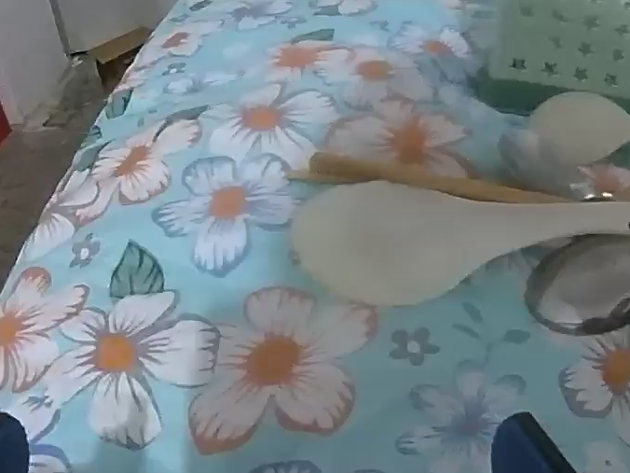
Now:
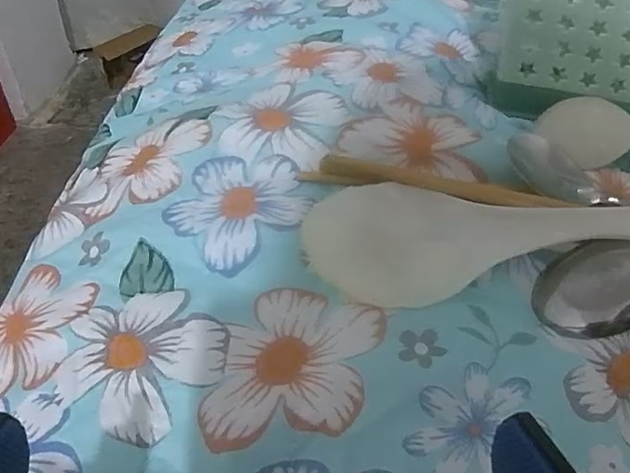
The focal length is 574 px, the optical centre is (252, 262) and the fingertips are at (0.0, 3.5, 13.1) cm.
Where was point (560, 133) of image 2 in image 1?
[553, 129]
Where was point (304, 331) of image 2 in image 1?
[294, 330]
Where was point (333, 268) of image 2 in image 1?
[324, 266]
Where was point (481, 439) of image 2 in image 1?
[475, 438]
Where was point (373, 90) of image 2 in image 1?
[363, 88]
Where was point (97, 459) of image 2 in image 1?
[87, 461]
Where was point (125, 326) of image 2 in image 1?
[115, 328]
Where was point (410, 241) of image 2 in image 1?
[401, 238]
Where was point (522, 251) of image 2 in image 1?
[515, 247]
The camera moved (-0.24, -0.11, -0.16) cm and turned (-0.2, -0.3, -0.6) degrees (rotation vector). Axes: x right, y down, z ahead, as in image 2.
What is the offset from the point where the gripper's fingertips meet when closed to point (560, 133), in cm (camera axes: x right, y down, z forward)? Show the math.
Match in image 1: (553, 129)
Lens distortion: too large to triangulate
Estimated depth ≈ 25.0 cm
Right of the camera ≈ 15.3 cm
Down from the camera ≈ -6.4 cm
Offset = (right, down, depth) - fingertips = (15.3, -6.4, 25.0) - (0.0, 3.5, 13.1) = (15.3, -9.9, 11.9) cm
If I closed now, would that point be between the fingertips? no
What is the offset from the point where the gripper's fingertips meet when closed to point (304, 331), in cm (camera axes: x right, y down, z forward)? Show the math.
Match in image 1: (294, 330)
Lens distortion: small
With the camera's turn undone = (294, 330) rotated by (0.2, 0.3, 0.6) degrees = (296, 328)
Disparity in x = 296 - 304 = -8 px, too small to triangulate
Estimated depth ≈ 20.3 cm
Right of the camera = (x - centre x) * depth / focal length = (304 - 252) * 20.3 / 574 = 1.8 cm
Down from the camera = (y - centre y) * depth / focal length = (331 - 262) * 20.3 / 574 = 2.4 cm
Offset = (right, down, depth) - fingertips = (1.8, 2.4, 20.3) - (0.0, 3.5, 13.1) = (1.8, -1.1, 7.2) cm
If I closed now, would that point be between the fingertips? no
